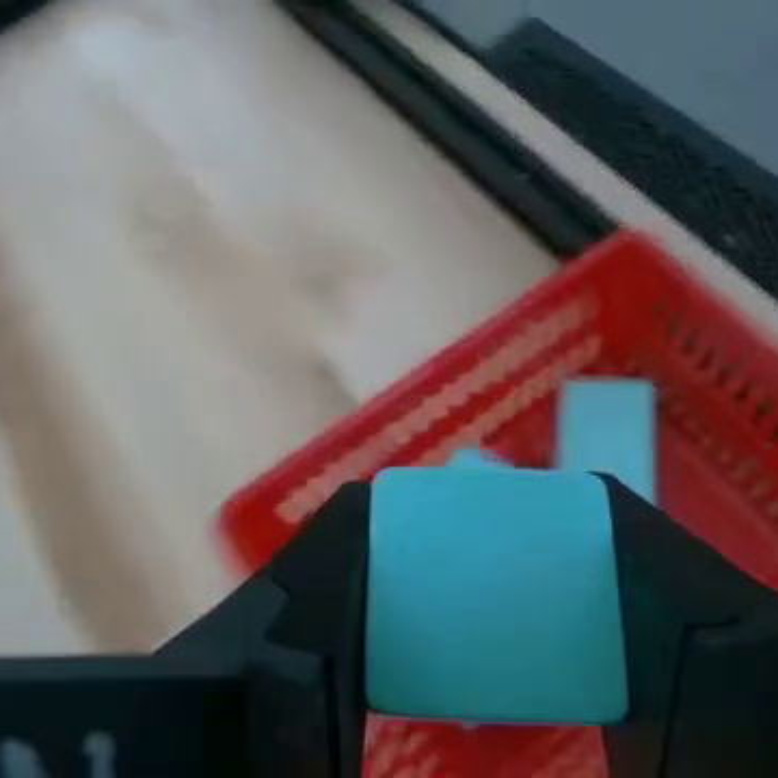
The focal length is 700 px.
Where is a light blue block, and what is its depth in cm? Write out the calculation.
Location: (493, 601)
Edges: (495, 470), (495, 720)
Apparent size = 720 - 470 = 250 px
Physical size ≈ 2.8 cm
Depth = focal length × physical size / apparent size = 700 × 2.8 / 250 = 7.8 cm
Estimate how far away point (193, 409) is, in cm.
28.2
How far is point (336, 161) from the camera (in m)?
0.33
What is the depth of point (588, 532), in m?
0.08
